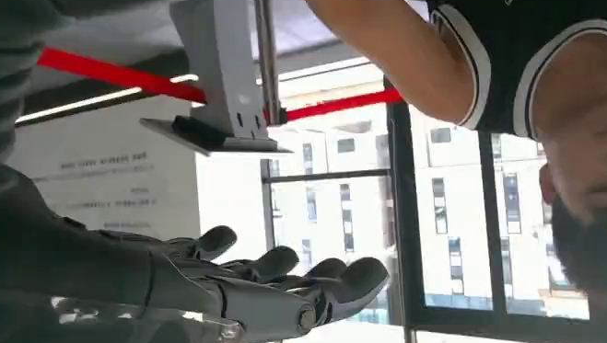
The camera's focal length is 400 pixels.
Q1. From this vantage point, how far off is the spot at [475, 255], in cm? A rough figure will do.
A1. 294 cm

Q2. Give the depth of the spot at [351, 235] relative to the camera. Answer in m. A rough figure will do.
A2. 3.36 m

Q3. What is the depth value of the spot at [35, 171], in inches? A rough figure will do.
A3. 124 in

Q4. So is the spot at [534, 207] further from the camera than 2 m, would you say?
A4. yes

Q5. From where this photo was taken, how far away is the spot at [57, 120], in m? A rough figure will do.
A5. 3.11 m

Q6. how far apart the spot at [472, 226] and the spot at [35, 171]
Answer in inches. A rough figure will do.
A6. 137 in

